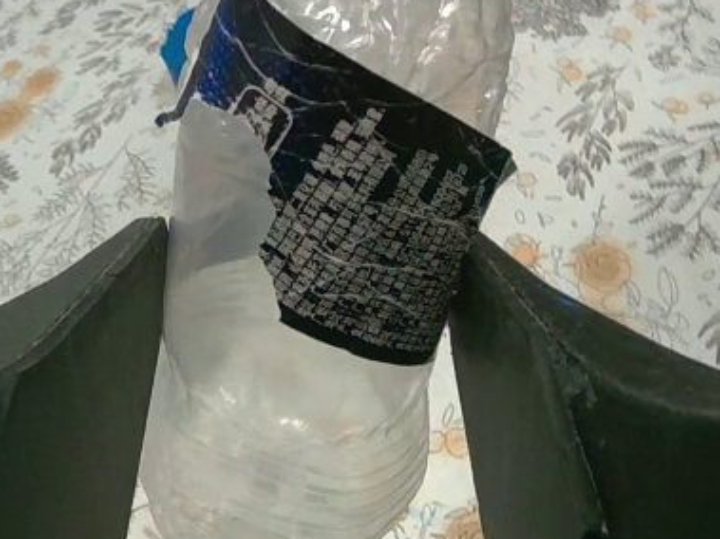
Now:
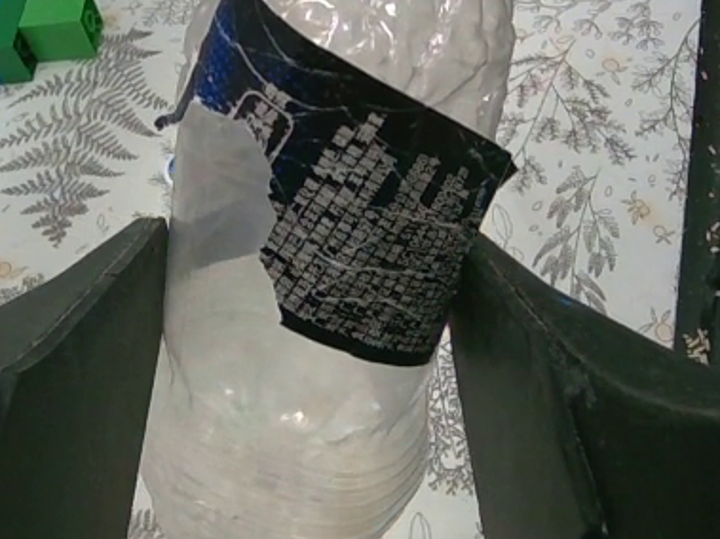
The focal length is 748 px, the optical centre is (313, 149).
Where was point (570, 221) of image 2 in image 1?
out of view
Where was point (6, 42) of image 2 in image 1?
hidden
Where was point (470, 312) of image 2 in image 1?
on the gripper
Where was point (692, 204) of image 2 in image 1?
out of view
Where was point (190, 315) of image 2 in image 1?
moved
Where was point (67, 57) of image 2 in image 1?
hidden
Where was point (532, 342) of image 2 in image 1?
on the gripper
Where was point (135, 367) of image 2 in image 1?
on the gripper
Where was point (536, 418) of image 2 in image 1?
on the gripper
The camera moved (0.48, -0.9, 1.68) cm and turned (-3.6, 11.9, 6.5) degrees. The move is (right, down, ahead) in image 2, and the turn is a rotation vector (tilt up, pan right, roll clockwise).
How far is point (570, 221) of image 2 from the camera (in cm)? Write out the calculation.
Same point in image 1: out of view, so can't triangulate
Depth ≈ 36.5 cm
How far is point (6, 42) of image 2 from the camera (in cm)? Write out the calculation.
Same point in image 1: hidden, so can't triangulate
Depth ≈ 43.6 cm
